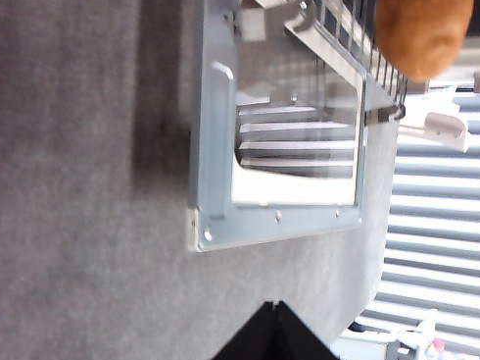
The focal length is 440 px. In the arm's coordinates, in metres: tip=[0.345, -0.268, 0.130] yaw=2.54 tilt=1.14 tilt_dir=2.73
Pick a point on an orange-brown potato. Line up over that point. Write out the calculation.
Orange-brown potato: pixel (423, 30)
Spot straight below the gripper: (8, 282)
Offset right in the image: about 0.186 m
Offset up in the image: about 0.116 m
Image right, in the arm's axes = (cos(yaw), sin(yaw)) = (cos(2.54), sin(2.54)) = (-0.824, 0.566)
Image up, in the arm's axes = (-sin(yaw), cos(yaw)) = (-0.566, -0.824)
Move = offset right * image right + offset up * image up = 0.186 * (-0.824, 0.566) + 0.116 * (-0.566, -0.824) = (-0.219, 0.010) m
Goal = tip + move = (0.345, -0.268) + (-0.219, 0.010) = (0.126, -0.258) m
Length of the move = sqrt((-0.219)^2 + 0.010^2) = 0.219 m
Lined up to begin with (within 0.02 m)? 0.219 >= 0.02, so no
